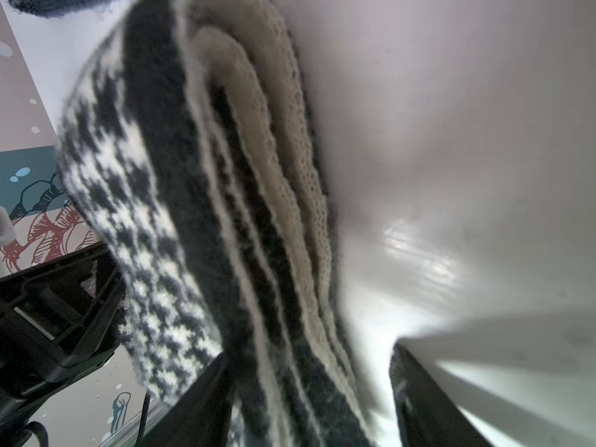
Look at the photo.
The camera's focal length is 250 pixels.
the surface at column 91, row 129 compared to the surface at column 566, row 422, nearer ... the surface at column 566, row 422
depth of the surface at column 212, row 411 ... 0.078m
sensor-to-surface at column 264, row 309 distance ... 0.079m
